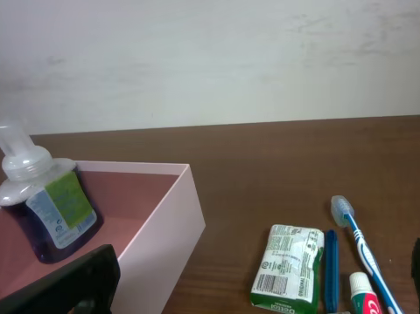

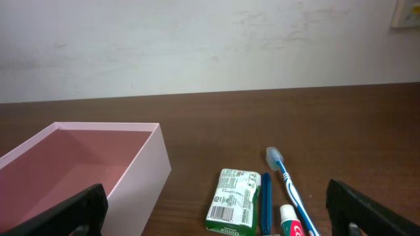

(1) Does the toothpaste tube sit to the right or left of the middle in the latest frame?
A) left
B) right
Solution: B) right
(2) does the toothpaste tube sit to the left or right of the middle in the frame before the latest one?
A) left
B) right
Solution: B) right
